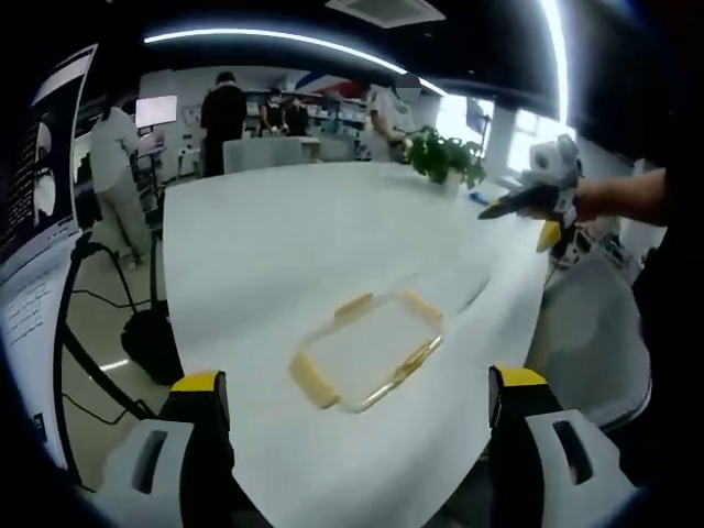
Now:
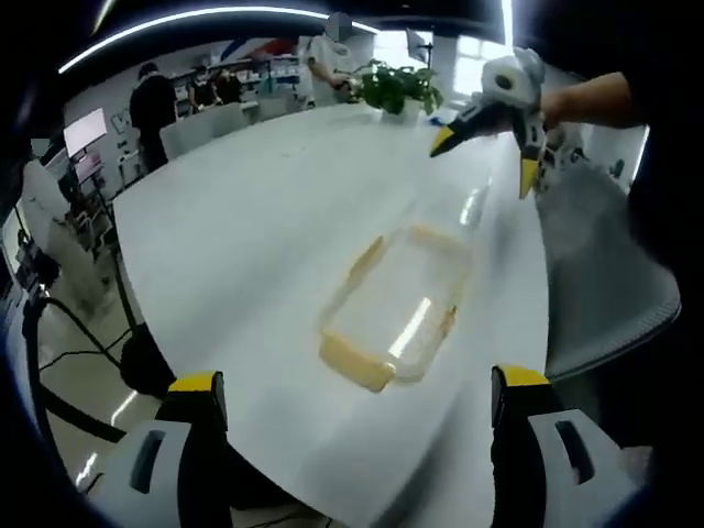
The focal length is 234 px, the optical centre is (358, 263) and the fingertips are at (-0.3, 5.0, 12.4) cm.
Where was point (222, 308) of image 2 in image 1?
[229, 313]
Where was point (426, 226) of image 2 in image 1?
[418, 295]
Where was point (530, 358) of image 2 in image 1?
[472, 425]
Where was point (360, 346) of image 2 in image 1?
[322, 372]
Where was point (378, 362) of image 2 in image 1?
[332, 387]
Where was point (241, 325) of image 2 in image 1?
[239, 329]
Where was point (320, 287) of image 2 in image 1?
[309, 320]
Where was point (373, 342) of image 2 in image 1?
[333, 372]
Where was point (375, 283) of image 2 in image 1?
[355, 330]
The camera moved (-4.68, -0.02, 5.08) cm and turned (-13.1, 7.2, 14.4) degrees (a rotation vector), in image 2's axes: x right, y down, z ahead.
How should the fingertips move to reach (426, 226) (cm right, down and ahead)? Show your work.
In image 1: (418, 295)
Lens distortion: small
Corrected for the turn = (418, 295) rotated by (13.1, -7.2, -14.4) degrees = (387, 230)
Shift in x = 387 − 426 = -39 px
Pixels from centre = 387 − 358 = 29 px
Depth = (focal length × move right − pixels from centre × move ahead) ÷ shift = (234 × (-4.68) − 29 × 5.08) ÷ (-39) = (-1095.12 − 147.32) ÷ (-39) = -1242.44 ÷ (-39) = 31.9 cm
Right of the camera ≈ 9.5 cm
Down from the camera ≈ -5.4 cm
From the fingertips = (right, down, depth) − fingertips = (9.5, -5.4, 31.9) − (-0.3, 5.0, 12.4) = (9.8, -10.4, 19.5) cm
Between the fingers? no
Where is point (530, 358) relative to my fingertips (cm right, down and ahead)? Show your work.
In image 1: (472, 425)
Lens distortion: too large to triangulate
Depth ≈ 18.0 cm
Right of the camera ≈ 18.0 cm
Down from the camera ≈ 9.9 cm
From the fingertips = (right, down, depth) − fingertips = (18.0, 9.9, 18.0) − (-0.3, 5.0, 12.4) = (18.3, 4.9, 5.6) cm
Between the fingers? no
